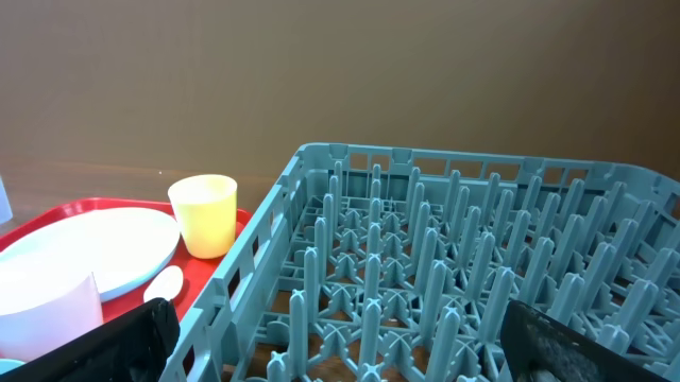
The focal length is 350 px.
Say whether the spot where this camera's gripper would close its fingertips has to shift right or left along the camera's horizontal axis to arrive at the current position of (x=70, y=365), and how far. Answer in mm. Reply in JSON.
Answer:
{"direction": "left", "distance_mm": 46}

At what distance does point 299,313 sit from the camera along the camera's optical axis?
9.73 inches

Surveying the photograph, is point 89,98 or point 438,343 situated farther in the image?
point 89,98

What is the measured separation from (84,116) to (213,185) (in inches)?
16.78

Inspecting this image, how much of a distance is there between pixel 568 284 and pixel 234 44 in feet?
1.834

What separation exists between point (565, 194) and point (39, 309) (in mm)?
586

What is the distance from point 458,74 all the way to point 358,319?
0.412 metres

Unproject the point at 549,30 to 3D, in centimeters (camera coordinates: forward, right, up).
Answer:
(50.1, 31.4, 23.6)

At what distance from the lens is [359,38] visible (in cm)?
53.7

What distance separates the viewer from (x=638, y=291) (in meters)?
0.313

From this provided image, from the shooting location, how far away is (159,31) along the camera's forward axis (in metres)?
0.570

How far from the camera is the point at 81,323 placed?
250 millimetres

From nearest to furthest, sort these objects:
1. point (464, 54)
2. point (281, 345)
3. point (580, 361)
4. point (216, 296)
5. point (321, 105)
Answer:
point (580, 361)
point (216, 296)
point (281, 345)
point (464, 54)
point (321, 105)

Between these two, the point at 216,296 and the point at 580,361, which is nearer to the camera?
the point at 580,361

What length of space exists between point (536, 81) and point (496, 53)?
0.252 feet

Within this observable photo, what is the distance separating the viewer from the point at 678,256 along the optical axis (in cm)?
34.7

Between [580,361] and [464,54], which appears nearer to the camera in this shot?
[580,361]

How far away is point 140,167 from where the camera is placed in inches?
26.43

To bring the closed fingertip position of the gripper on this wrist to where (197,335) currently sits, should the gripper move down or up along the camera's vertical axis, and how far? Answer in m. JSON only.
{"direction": "down", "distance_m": 0.052}

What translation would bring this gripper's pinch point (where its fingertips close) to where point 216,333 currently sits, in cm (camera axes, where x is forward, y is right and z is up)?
(13.3, -8.0, -6.1)

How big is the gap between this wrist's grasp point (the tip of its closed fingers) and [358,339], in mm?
225

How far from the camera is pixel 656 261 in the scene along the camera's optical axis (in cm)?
35.7

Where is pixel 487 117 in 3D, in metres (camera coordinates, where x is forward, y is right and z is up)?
(0.561, 0.247, 0.120)

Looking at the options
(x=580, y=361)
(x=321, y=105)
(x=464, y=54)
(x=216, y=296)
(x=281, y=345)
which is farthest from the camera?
(x=321, y=105)

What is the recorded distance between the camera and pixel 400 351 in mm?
278

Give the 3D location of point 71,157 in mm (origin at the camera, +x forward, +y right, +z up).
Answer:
(690, -536, 66)

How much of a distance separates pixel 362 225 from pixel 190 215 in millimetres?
214
